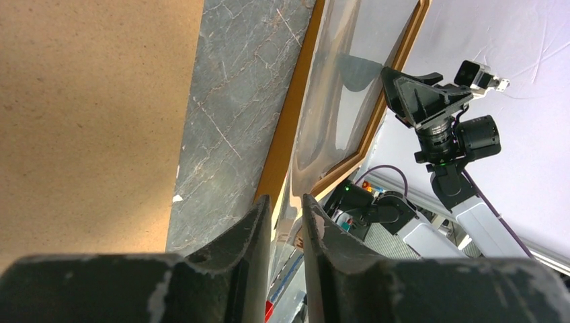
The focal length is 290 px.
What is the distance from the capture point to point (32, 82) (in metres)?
0.073

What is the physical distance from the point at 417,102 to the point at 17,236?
1.521 feet

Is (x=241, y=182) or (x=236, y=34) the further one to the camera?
(x=241, y=182)

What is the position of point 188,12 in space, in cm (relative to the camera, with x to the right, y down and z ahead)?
(-3.7, -5.4, 10.4)

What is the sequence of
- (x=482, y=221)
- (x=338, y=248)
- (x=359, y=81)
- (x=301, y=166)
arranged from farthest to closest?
(x=482, y=221) → (x=359, y=81) → (x=301, y=166) → (x=338, y=248)

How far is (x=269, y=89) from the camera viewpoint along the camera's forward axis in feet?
0.620

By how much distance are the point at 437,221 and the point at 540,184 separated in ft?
0.821

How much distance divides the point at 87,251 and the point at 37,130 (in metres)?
0.054

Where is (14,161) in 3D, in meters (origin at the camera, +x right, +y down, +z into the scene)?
(-0.074, 0.000, 0.077)

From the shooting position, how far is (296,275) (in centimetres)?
59.2

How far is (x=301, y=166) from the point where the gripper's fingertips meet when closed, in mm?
164

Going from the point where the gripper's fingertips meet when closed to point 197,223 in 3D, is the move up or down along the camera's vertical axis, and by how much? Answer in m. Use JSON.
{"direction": "down", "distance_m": 0.019}

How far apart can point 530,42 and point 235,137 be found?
62.4 centimetres

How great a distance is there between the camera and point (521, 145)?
636mm

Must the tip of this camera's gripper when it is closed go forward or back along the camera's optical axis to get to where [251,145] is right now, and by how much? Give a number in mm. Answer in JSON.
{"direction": "forward", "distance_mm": 51}

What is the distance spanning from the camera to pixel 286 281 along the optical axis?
1.730 feet

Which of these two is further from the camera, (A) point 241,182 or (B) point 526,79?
(B) point 526,79

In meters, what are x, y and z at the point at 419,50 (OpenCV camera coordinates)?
(0.282, -0.244, 0.630)

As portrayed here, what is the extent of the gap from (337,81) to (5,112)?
270 millimetres

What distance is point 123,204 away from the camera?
116mm

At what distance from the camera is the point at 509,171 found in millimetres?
676

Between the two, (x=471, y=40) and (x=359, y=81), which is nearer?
(x=359, y=81)

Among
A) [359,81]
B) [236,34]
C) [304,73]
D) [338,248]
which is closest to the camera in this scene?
[338,248]

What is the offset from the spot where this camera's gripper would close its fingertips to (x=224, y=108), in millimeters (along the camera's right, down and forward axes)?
(-33, -48, 7)

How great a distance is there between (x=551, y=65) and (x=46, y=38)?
2.394 ft

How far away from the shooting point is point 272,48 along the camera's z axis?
0.563ft

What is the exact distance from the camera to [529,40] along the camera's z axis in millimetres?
527
